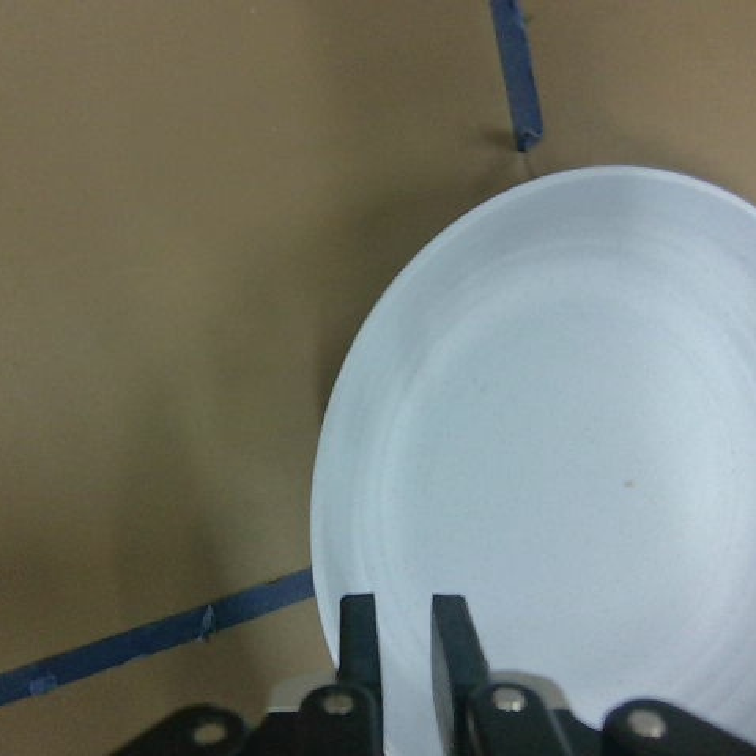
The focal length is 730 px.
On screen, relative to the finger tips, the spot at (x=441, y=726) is lower.
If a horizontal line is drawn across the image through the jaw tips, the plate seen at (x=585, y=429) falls above it.
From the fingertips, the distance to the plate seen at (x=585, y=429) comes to 11 cm.
